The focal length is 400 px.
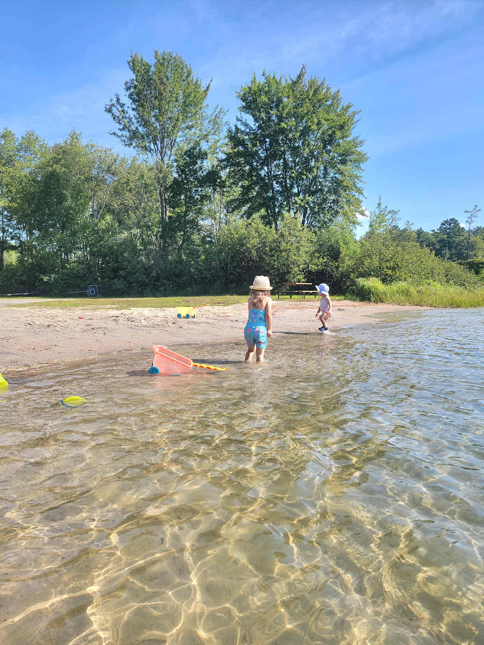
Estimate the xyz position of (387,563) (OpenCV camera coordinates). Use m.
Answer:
(0.92, 1.52, 2.53)

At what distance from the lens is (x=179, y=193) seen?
118 ft

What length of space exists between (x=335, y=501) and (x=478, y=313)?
19.1 metres

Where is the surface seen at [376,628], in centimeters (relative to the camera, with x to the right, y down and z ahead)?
(69, 158, 208)

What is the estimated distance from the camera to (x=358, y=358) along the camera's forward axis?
902 cm

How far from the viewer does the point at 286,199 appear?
119 feet

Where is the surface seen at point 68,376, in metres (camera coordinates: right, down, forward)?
(-3.23, 1.01, 7.49)

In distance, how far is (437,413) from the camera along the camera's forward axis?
512 centimetres

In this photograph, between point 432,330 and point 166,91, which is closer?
point 432,330

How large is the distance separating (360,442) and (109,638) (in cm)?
298

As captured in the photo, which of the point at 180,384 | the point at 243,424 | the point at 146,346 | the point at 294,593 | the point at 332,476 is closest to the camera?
the point at 294,593

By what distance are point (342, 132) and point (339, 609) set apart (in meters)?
38.1

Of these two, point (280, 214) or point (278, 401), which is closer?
point (278, 401)

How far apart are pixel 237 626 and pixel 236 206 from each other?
37.2m

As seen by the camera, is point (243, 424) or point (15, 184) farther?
point (15, 184)

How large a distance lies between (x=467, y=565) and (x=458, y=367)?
5.86 metres

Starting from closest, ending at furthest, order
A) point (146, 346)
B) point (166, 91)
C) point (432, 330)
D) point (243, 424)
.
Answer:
1. point (243, 424)
2. point (146, 346)
3. point (432, 330)
4. point (166, 91)

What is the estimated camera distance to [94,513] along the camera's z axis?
308 cm

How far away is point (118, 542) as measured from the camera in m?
2.75

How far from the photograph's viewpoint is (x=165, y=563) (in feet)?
8.39

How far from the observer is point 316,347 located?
10711mm

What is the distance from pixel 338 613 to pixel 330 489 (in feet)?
4.03

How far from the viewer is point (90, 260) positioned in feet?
125
